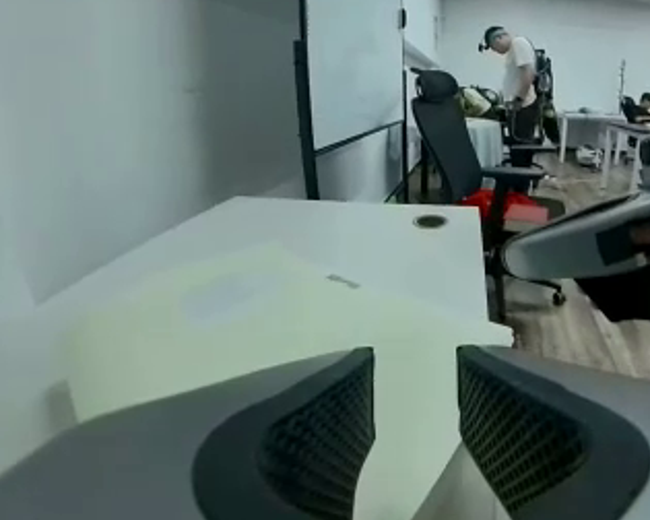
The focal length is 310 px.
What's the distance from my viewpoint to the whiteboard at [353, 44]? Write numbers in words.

ninety-eight centimetres

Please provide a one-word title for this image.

Workspace

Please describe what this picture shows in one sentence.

A gripper with two dark, textured fingers is held over a white table bearing a pale yellow sheet-like item, with a whiteboard, an office chair and a standing person in the room beyond.

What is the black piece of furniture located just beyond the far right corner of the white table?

It is an office chair with a headrest.

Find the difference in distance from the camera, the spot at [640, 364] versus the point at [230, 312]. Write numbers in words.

fifty-two centimetres

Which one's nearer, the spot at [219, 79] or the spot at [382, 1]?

the spot at [219, 79]

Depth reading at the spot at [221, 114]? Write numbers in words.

ninety-three centimetres

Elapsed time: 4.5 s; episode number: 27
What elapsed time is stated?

4.5 seconds

